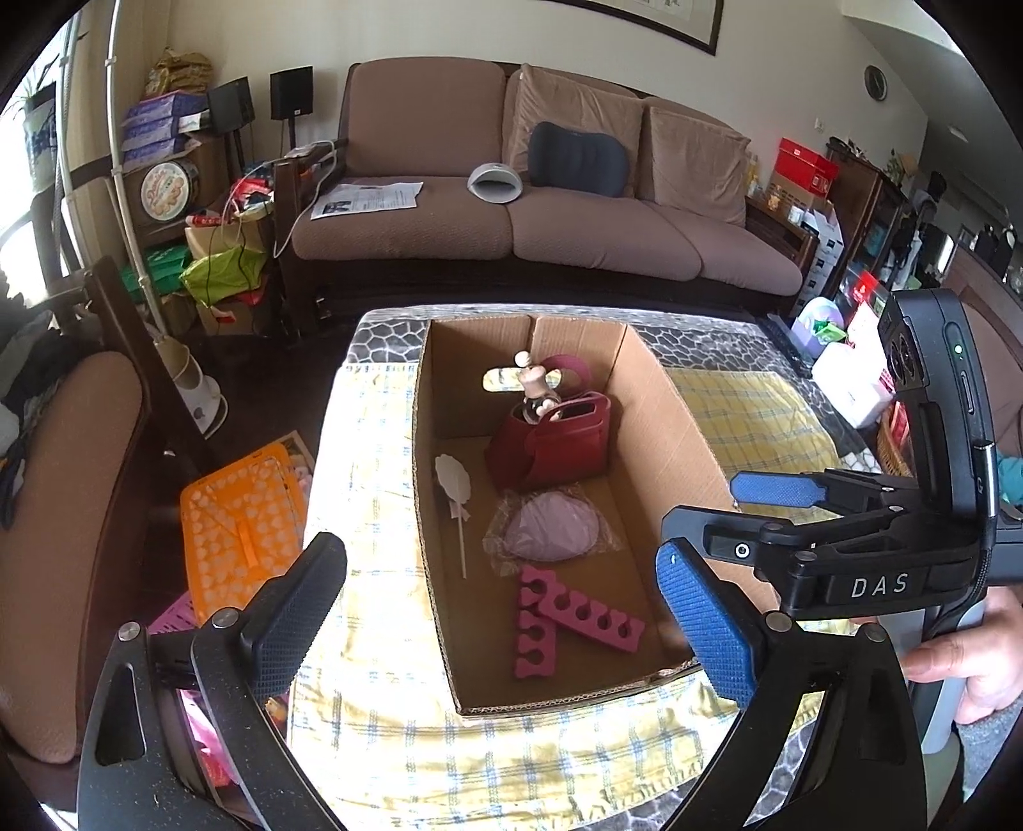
What is the length of the red handbag at its widest or tallest, whichever is longer, in cm?
=> My estimate is 11.9 cm.
How far from the camera would you say the cardboard box seen at <662, 459> is, in cm?
=> Approximately 30.4 cm.
How far away from the viewer does the orange crate seen at <243, 518> sit, in cm?
=> 53.7 cm from the camera.
Find the distance between the red handbag seen at <527, 457> and the cardboard box seen at <662, 459>. Report lengths in cm.
=> It comes to 11.5 cm.
